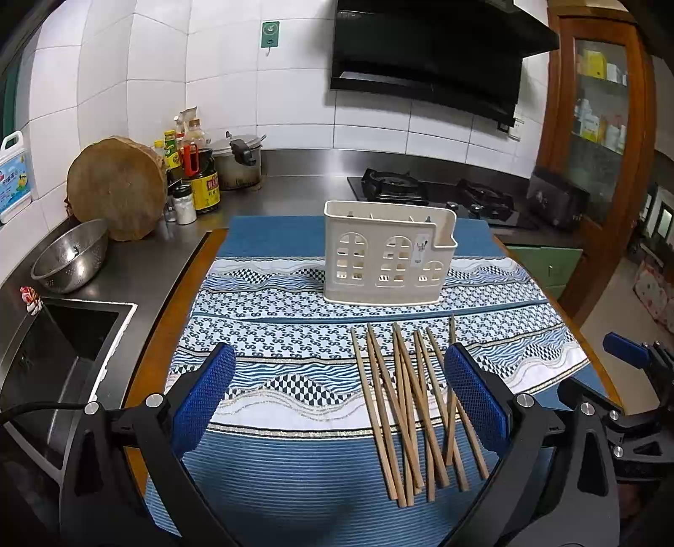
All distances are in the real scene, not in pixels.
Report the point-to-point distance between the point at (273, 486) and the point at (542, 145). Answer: about 174.9 centimetres
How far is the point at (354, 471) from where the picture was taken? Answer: about 20.4 centimetres
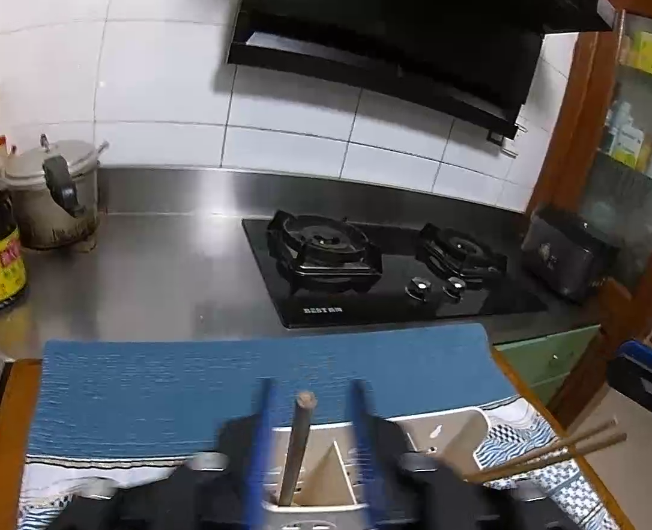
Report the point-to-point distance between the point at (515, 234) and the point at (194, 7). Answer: about 134.6 centimetres
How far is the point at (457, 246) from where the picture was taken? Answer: about 97.1 centimetres
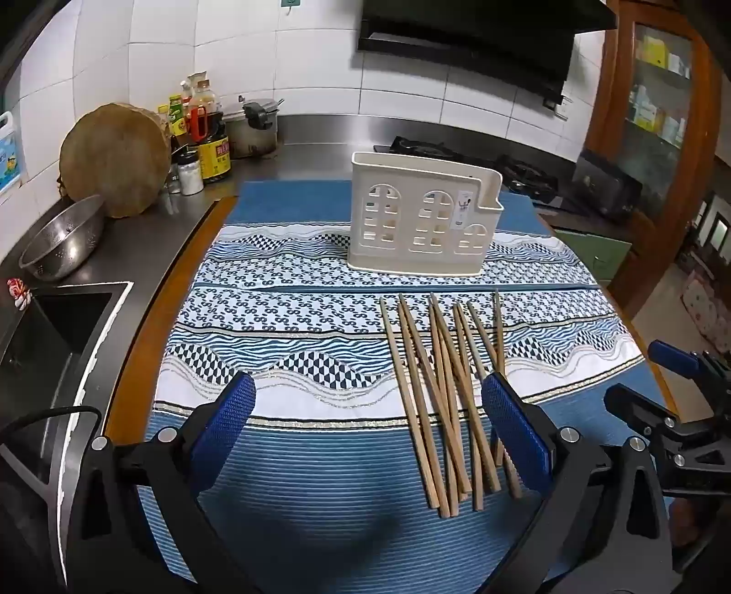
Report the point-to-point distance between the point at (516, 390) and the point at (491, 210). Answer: about 21.4 centimetres
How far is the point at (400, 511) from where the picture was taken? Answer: about 17.2 centimetres
